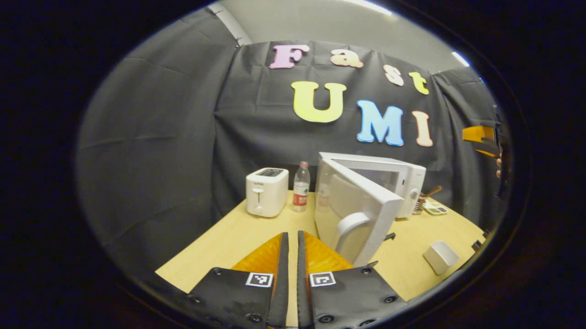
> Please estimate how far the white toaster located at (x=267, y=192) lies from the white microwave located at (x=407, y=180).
Around 0.565 meters, point to point.
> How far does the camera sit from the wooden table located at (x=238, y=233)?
It's about 0.417 meters away.
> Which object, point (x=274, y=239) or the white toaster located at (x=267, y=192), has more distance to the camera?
The white toaster located at (x=267, y=192) is further away.
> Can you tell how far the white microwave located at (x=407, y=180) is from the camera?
About 0.458 meters from the camera.
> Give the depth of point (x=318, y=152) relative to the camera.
Point (x=318, y=152) sits about 0.863 meters away.
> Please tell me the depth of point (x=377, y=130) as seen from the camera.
Somewhere near 0.822 meters.
